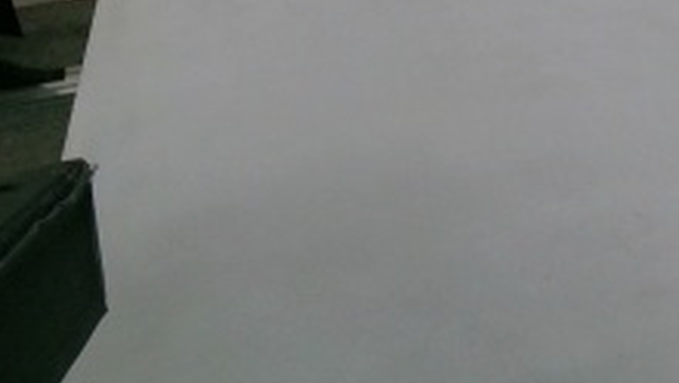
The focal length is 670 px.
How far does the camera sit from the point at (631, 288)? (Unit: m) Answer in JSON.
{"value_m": 0.146}

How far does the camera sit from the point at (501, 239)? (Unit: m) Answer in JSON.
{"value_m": 0.157}

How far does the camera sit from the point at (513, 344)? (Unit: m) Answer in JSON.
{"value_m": 0.140}

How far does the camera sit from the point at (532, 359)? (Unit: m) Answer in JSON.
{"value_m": 0.137}

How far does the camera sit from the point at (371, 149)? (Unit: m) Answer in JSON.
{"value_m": 0.178}

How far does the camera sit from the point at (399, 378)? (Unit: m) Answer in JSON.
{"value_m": 0.136}

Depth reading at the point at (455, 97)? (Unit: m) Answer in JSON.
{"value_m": 0.189}

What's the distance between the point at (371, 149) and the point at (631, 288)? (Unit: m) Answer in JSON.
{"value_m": 0.071}

